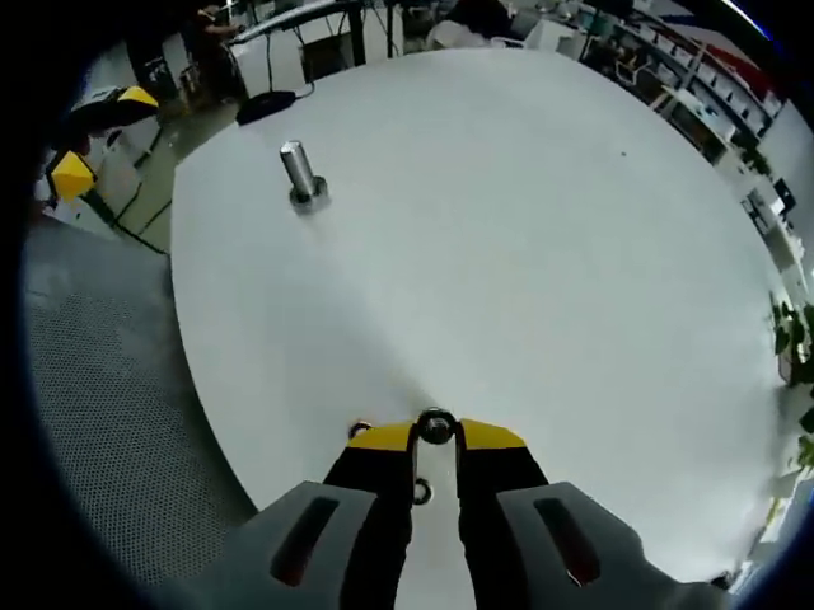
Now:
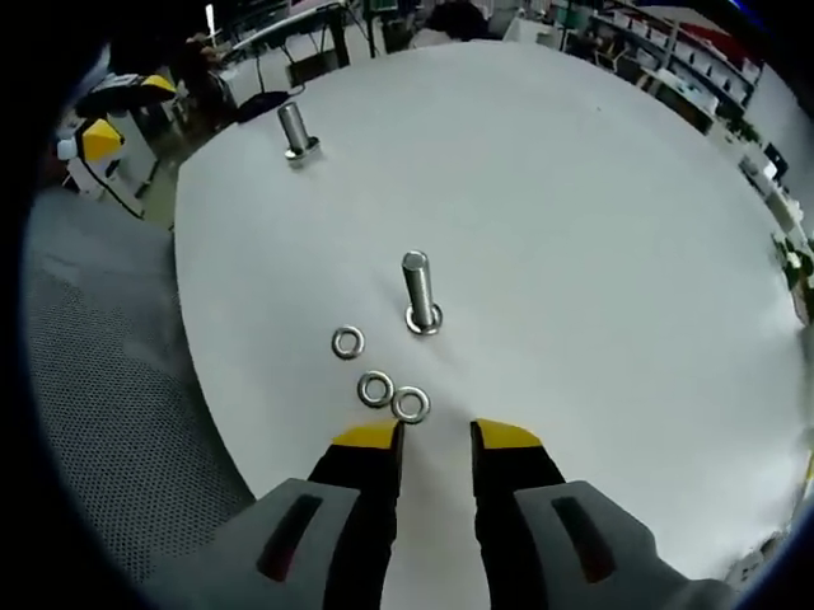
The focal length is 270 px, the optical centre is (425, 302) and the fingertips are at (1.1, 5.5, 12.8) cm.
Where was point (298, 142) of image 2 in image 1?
[303, 187]
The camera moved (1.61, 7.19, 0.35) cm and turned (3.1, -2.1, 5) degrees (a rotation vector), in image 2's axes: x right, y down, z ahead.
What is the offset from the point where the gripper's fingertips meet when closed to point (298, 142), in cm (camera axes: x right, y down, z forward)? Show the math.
In image 1: (303, 187)
Lens distortion: too large to triangulate
Depth by eye ≈ 19.9 cm
Right of the camera ≈ -11.9 cm
Down from the camera ≈ -15.0 cm
Offset = (right, down, depth) - fingertips = (-11.9, -15.0, 19.9) - (1.1, 5.5, 12.8) = (-13.0, -20.5, 7.1) cm
Between the fingers? no
